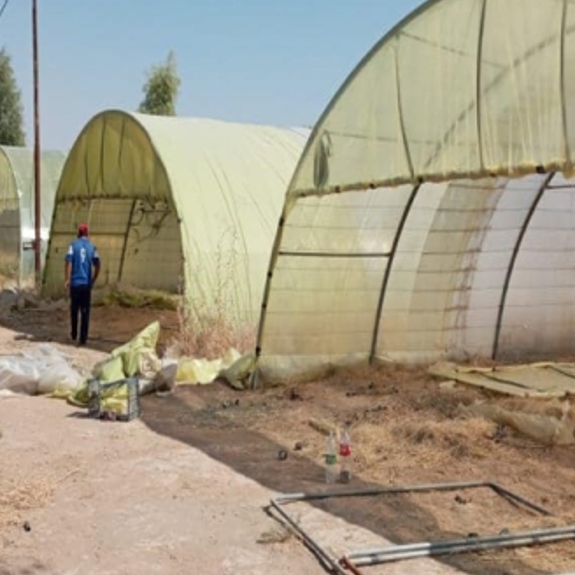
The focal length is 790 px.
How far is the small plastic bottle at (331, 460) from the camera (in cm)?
575.0
